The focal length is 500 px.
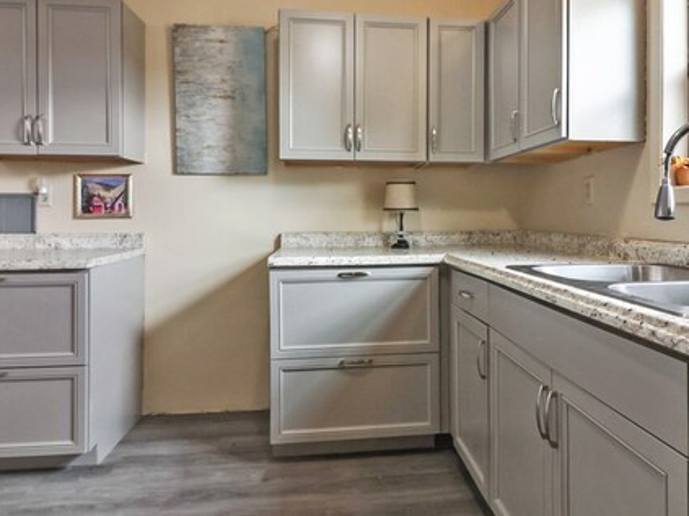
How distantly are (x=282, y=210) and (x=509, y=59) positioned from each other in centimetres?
138

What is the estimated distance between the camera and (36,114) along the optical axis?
2383 mm

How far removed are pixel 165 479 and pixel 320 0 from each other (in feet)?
8.01

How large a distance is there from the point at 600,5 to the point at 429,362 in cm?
156

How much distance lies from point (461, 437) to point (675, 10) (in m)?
1.75

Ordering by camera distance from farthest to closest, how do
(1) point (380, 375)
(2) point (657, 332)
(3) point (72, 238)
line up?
(3) point (72, 238)
(1) point (380, 375)
(2) point (657, 332)

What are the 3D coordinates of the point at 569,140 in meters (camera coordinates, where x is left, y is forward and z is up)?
(-0.81, 1.72, 0.42)

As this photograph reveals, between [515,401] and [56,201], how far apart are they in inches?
96.8

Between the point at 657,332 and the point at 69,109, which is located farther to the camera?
the point at 69,109

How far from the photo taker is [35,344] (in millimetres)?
2126

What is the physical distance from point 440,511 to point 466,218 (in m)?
1.54

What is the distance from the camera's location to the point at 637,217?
70.5 inches

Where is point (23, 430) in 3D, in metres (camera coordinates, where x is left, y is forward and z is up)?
(1.26, 2.16, -0.68)

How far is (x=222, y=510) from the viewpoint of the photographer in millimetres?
1923

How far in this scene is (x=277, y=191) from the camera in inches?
108

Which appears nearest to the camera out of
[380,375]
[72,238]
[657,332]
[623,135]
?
[657,332]

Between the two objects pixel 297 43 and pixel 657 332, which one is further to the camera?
pixel 297 43

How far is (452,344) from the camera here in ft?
7.00

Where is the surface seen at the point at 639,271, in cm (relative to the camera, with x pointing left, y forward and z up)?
(-99, 161, -4)

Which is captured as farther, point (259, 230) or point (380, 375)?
point (259, 230)

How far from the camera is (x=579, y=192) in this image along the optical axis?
2.22 metres

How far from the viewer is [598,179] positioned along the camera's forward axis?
205 centimetres

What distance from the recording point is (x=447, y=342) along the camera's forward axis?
221 cm
